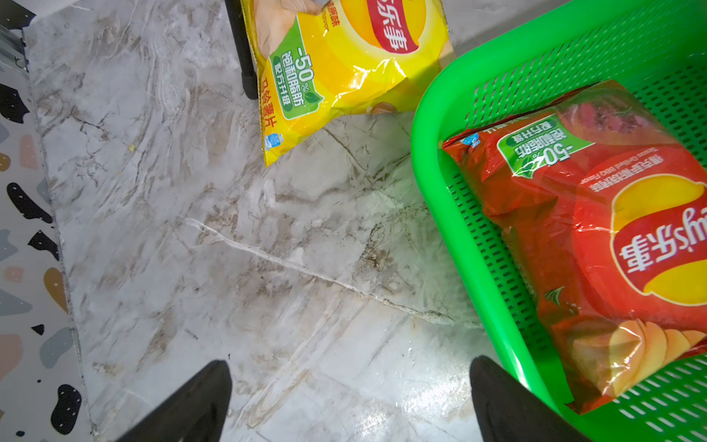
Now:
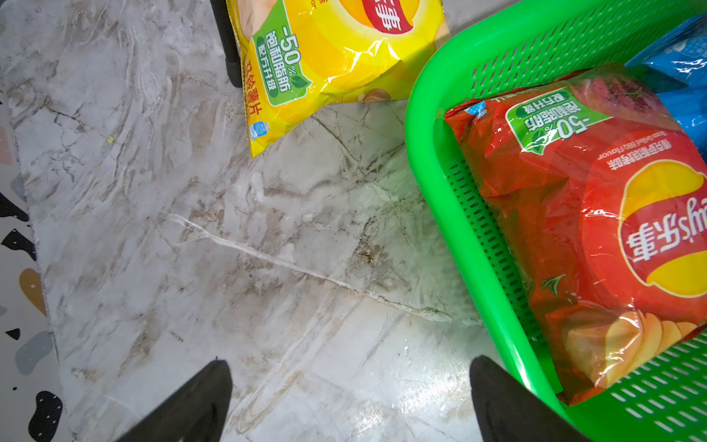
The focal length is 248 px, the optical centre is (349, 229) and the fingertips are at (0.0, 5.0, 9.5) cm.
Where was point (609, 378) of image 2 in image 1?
[616, 386]
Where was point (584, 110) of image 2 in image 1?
[569, 137]
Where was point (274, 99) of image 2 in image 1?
[288, 113]
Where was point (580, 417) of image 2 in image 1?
[584, 422]
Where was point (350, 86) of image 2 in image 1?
[359, 101]
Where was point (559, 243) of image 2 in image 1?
[555, 257]
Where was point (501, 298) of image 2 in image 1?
[499, 304]
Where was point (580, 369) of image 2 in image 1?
[587, 378]
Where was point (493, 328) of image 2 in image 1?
[492, 332]
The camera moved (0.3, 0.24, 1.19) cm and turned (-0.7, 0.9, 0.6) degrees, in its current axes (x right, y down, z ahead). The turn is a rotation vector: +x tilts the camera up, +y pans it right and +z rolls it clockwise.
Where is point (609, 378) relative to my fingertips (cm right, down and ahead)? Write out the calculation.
In image 1: (616, 386)
Lens distortion: small
With the camera's turn undone = (616, 386) rotated by (0.7, -0.9, -0.6) degrees = (607, 377)
Shift in x = 607 - 609 = -2 px, too small to triangulate
Depth ≈ 14.5 cm
Right of the camera ≈ 15.3 cm
Down from the camera ≈ 8.1 cm
Offset = (right, down, depth) - fingertips = (15.3, 8.1, 14.5) - (0.0, 5.0, 9.5) = (15.3, 3.1, 5.0) cm
If I closed now, would that point be between the fingertips? no
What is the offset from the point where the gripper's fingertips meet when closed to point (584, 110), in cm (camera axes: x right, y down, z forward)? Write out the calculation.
In image 1: (569, 137)
Lens distortion: small, but non-square pixels can throw off triangulation
Depth ≈ 16.0 cm
Right of the camera ≈ 15.2 cm
Down from the camera ≈ -7.2 cm
Offset = (right, down, depth) - fingertips = (15.2, -7.2, 16.0) - (0.0, 5.0, 9.5) = (15.2, -12.2, 6.5) cm
If I closed now, would that point be between the fingertips? no
